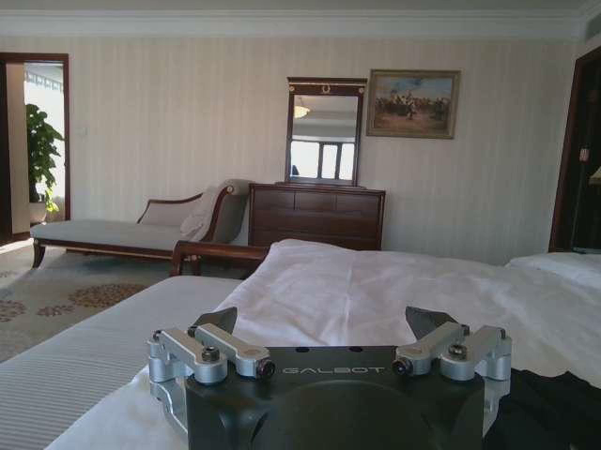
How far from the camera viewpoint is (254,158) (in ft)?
11.768

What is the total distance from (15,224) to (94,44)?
86.70 inches

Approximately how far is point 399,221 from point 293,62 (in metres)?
1.795

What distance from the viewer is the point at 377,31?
130.79 inches

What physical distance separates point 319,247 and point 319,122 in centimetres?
221.7

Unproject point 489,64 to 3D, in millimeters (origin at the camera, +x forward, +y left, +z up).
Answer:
(3239, -1659, 1472)

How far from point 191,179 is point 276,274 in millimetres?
2837

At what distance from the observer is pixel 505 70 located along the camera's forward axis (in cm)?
322.9

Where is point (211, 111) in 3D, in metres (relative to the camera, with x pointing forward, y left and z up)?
(3.584, 0.874, 1.162)

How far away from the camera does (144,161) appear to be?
372.0cm

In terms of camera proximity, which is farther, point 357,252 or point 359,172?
point 359,172

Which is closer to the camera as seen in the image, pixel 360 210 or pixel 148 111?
pixel 360 210

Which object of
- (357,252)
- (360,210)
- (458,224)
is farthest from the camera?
(458,224)

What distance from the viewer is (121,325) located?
3.521 feet

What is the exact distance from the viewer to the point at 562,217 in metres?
3.177

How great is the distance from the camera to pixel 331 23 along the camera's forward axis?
3.363m

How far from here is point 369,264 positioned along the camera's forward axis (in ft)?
4.104

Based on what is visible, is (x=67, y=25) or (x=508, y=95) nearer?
(x=508, y=95)

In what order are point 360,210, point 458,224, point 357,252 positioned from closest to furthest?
point 357,252 < point 360,210 < point 458,224

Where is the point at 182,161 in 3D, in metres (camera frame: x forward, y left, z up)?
(3.673, 1.185, 0.685)

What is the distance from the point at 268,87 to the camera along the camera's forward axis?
11.469ft

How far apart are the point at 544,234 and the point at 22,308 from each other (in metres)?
4.098

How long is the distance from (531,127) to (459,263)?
250.3 cm
